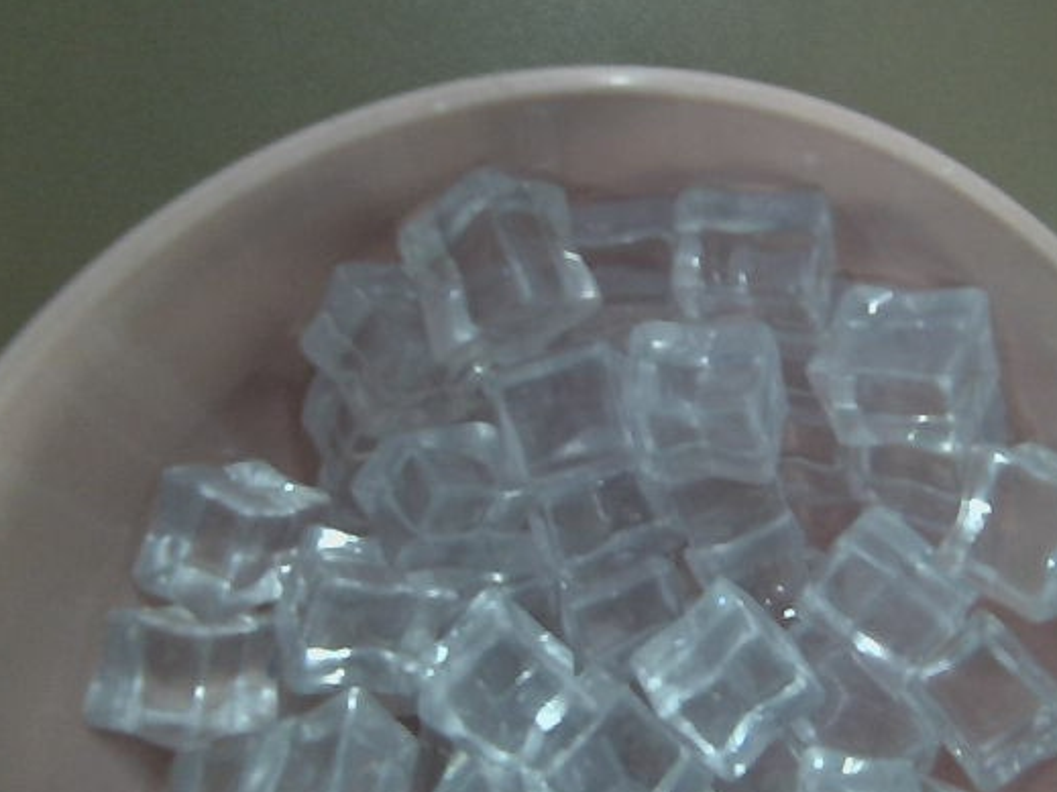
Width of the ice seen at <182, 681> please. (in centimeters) about 3 cm
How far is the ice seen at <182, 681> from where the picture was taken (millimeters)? about 159 mm
